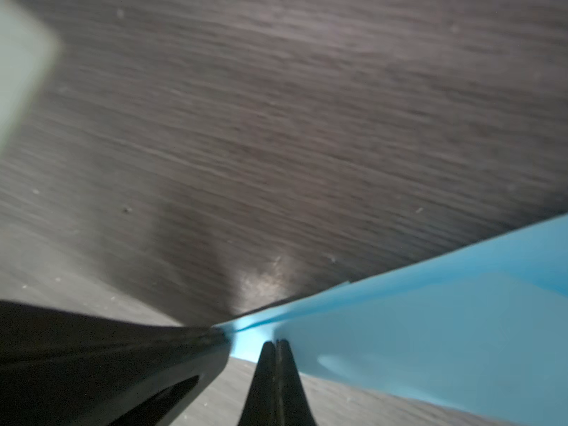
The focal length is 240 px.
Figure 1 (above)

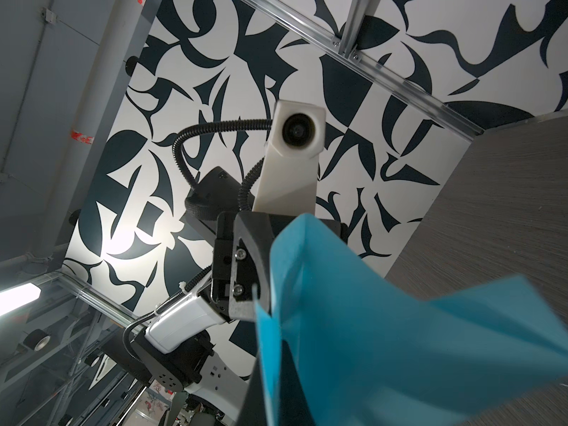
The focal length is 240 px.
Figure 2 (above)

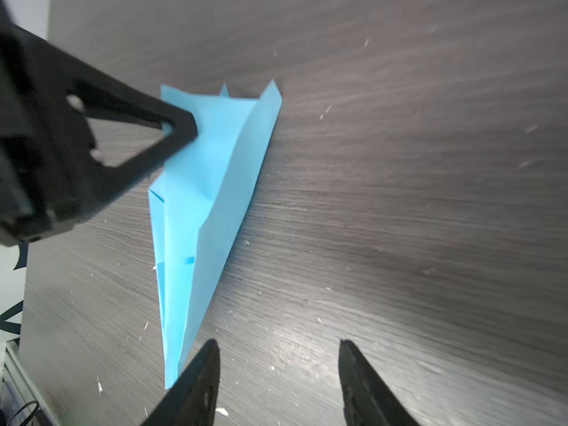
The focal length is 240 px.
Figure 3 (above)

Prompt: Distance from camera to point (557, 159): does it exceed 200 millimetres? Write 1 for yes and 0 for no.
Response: 0

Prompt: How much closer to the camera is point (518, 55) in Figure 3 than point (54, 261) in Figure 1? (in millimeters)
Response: 24

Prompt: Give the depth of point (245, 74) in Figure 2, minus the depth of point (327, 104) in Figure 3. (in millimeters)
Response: 556

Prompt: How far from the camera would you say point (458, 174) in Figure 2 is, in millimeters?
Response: 598

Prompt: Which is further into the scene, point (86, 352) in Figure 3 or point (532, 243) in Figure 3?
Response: point (86, 352) in Figure 3

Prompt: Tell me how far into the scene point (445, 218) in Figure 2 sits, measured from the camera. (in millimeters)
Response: 562

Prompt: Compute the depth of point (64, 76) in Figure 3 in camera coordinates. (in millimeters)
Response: 96

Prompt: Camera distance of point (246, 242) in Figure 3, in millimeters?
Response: 179

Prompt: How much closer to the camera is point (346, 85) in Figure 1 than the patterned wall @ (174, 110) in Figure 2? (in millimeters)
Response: 672

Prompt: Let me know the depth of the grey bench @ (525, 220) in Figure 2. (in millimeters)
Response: 380

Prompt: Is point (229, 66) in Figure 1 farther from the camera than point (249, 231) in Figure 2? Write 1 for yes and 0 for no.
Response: 0

